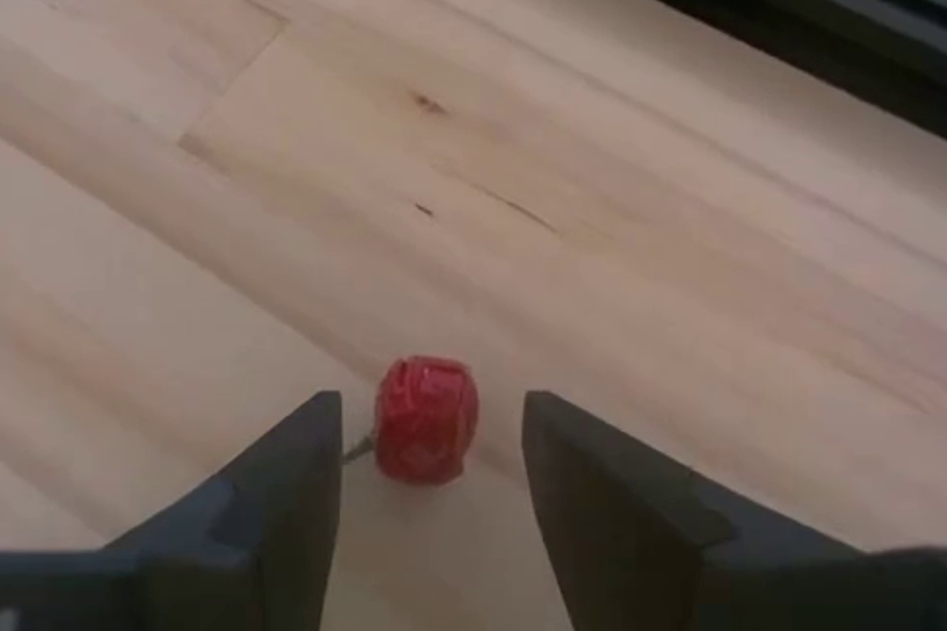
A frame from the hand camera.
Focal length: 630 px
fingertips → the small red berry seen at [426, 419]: 7 mm
